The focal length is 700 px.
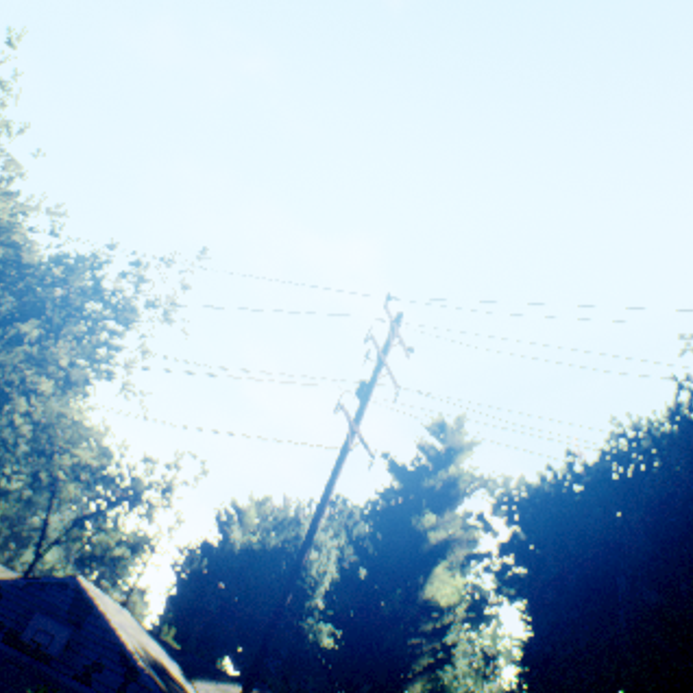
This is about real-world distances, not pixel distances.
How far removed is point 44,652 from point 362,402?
1745cm

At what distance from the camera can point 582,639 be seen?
33144 mm

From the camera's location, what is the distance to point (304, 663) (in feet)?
191

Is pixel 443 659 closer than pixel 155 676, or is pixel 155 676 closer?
pixel 155 676

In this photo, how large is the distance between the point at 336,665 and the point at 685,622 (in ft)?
62.1

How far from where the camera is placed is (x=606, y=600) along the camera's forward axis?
31204 millimetres

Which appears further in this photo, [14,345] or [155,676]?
[14,345]

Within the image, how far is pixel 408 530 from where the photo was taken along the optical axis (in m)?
42.5

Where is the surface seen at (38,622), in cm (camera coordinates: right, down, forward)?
(-1073, 926, 2638)

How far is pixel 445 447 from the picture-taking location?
153 feet

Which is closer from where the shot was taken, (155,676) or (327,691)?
(155,676)

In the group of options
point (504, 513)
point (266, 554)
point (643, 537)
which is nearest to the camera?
point (643, 537)

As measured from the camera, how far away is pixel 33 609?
27026mm

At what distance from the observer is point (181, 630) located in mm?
67469

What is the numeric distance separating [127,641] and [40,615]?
11.6ft

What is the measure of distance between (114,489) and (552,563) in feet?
118

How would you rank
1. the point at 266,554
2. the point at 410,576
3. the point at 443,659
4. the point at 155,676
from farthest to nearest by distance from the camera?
the point at 266,554, the point at 410,576, the point at 443,659, the point at 155,676

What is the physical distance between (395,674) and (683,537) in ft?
64.2

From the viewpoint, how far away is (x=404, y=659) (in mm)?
41165

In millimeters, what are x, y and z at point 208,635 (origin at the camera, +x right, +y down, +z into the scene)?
(-12860, 25981, 70801)

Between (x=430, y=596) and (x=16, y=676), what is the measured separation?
77.1 feet

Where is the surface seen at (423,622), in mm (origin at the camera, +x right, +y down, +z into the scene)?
(4364, 14879, 42369)

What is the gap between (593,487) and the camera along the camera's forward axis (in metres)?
36.4
